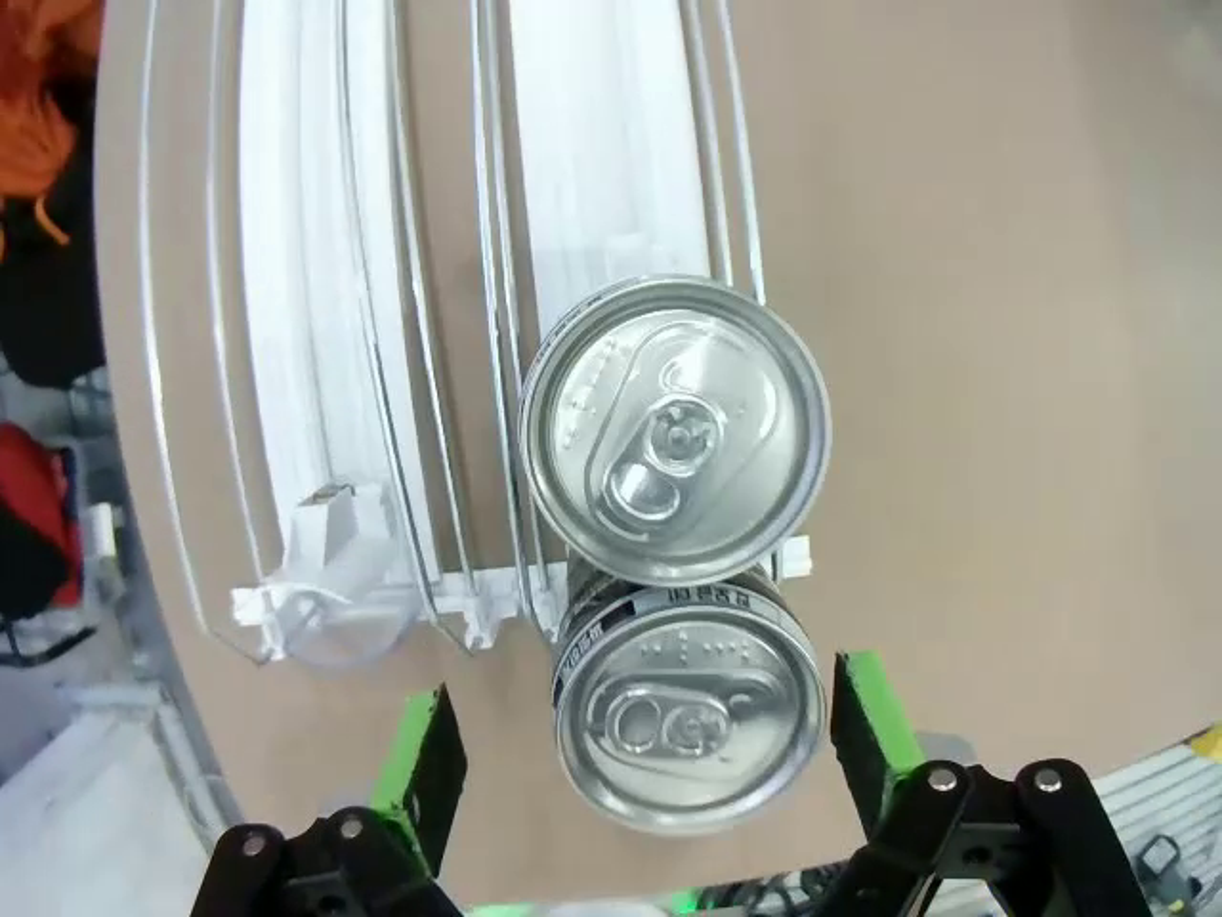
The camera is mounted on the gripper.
### width of the can located at (676, 428)? Report lengths in inches. Tell me briefly.
Around 2.2 in, I'd say.

### From the camera, how far is the can located at (676, 428)? Report lengths in inches. Tell me briefly.
Close to 4.7 in.

